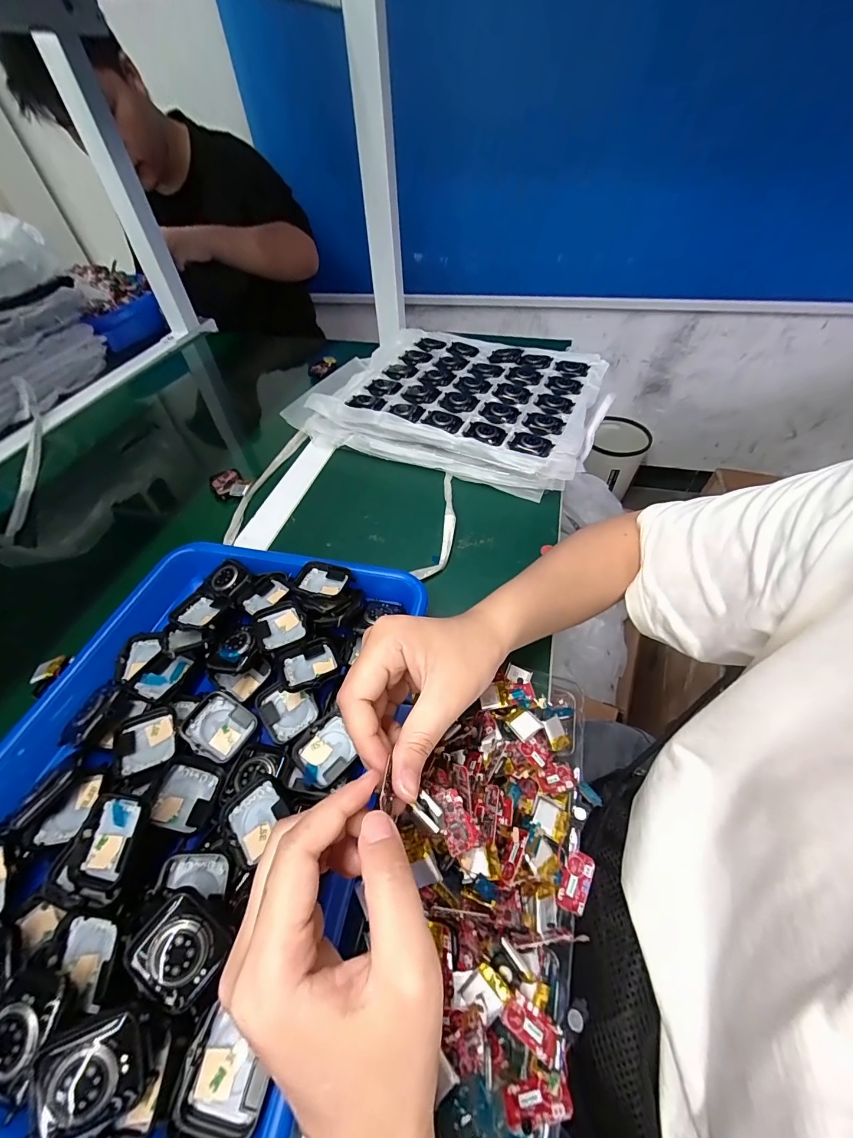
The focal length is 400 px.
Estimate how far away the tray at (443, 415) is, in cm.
54.2
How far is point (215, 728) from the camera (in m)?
0.275
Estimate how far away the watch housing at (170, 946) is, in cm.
19.1
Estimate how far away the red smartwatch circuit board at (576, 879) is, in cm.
22.8
